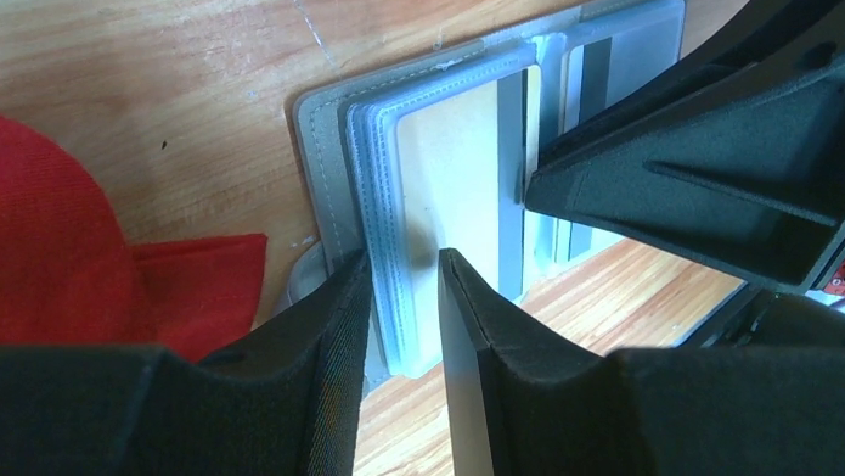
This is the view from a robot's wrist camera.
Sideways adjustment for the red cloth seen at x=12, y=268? 0.060 meters left.
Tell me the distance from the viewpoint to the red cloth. Approx. 0.081 meters.
